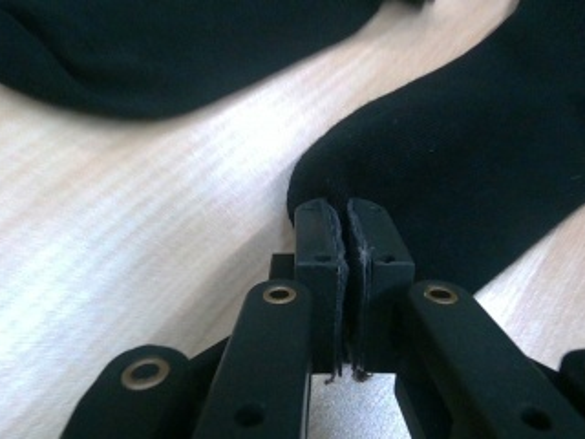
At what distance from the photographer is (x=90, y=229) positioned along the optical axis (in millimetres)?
113

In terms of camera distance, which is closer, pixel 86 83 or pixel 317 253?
pixel 317 253

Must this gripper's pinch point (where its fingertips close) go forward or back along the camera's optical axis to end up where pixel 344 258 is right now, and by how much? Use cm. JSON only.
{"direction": "back", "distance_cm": 2.8}

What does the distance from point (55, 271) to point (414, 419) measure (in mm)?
95

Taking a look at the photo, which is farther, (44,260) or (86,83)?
(86,83)

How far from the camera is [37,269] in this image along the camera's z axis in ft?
0.349

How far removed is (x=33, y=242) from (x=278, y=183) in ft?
0.232

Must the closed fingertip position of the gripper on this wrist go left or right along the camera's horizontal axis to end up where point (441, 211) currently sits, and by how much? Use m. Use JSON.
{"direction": "right", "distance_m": 0.035}

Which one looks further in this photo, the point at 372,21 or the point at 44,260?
the point at 372,21

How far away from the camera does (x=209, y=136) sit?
13.2cm

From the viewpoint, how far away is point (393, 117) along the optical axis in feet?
0.432

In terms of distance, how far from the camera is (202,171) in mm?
127

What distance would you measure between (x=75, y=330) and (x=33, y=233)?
3.1 centimetres

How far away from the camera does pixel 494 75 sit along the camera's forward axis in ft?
0.540

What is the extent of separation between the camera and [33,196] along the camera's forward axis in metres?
0.115

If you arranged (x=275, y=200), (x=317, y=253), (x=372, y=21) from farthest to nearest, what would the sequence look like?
(x=372, y=21)
(x=275, y=200)
(x=317, y=253)

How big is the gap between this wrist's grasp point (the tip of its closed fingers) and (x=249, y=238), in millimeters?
25

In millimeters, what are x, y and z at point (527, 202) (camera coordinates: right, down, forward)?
(80, -6, 133)

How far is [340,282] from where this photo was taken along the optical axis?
0.080 meters

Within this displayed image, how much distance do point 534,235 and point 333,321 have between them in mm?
89

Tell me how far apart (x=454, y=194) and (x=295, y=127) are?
5.8 centimetres

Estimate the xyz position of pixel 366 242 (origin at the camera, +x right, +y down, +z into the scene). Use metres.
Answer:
(0.016, 0.005, 0.084)

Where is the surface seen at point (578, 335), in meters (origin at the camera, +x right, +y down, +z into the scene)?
(0.091, 0.037, 0.123)

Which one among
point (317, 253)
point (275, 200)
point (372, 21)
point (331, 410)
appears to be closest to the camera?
point (317, 253)

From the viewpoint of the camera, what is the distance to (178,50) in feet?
0.458

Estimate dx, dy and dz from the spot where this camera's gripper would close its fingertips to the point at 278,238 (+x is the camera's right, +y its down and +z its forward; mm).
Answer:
(-16, -2, 8)
